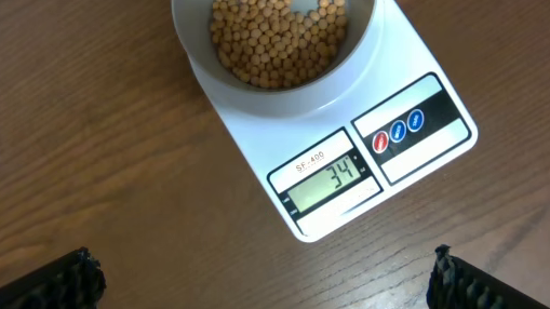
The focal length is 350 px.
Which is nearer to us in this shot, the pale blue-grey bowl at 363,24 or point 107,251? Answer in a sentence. Between point 107,251 and the pale blue-grey bowl at 363,24, the nearer to the camera turns out to be the pale blue-grey bowl at 363,24.
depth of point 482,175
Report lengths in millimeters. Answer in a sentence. In camera coordinates, point 482,175 has a depth of 262 mm.
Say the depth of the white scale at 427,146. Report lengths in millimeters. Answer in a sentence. The white scale at 427,146 has a depth from the camera of 252 mm.
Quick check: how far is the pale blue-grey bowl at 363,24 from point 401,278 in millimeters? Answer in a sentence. The distance from the pale blue-grey bowl at 363,24 to point 401,278 is 185 mm.
